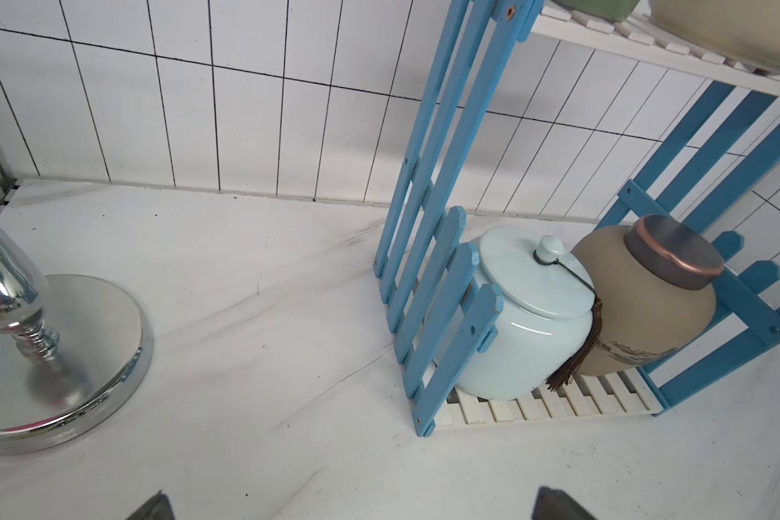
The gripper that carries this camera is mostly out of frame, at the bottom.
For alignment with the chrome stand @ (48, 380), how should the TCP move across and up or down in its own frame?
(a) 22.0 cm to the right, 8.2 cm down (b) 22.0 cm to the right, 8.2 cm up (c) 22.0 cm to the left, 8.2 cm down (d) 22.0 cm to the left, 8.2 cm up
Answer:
c
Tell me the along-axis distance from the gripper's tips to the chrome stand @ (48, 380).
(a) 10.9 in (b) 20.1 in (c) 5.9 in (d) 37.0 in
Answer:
c
